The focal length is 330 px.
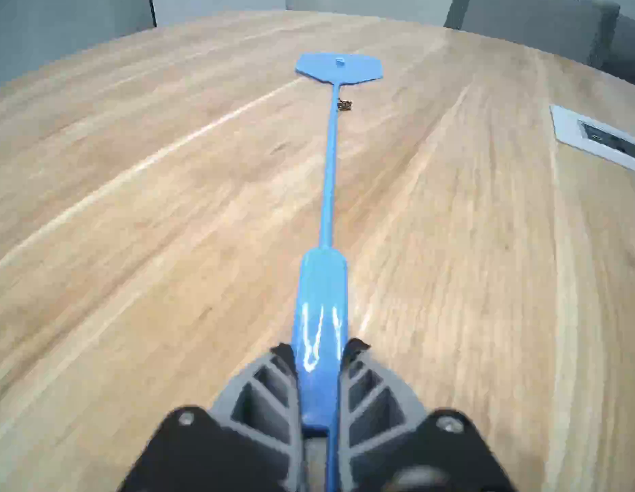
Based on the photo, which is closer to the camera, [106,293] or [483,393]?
[483,393]

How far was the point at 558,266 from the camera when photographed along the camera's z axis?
0.535 feet

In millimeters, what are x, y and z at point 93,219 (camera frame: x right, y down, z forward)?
(-130, -17, 180)

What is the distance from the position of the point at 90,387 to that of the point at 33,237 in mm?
114

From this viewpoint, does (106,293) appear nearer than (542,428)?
No

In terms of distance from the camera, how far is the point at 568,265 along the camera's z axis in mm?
164

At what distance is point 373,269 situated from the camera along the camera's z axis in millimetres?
157

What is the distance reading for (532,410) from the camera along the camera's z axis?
108 millimetres

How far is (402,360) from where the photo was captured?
0.404 ft

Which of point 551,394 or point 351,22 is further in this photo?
point 351,22

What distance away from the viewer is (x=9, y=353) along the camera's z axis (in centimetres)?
11.5

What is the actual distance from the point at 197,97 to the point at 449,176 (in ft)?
0.83

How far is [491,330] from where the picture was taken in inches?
5.25

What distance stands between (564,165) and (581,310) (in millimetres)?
163

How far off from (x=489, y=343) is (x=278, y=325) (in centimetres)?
8.8

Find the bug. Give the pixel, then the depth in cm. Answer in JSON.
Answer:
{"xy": [344, 104], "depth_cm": 30.4}

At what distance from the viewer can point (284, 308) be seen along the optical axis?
139mm

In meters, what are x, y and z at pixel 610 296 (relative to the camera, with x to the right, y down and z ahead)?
(0.151, 0.025, 0.148)
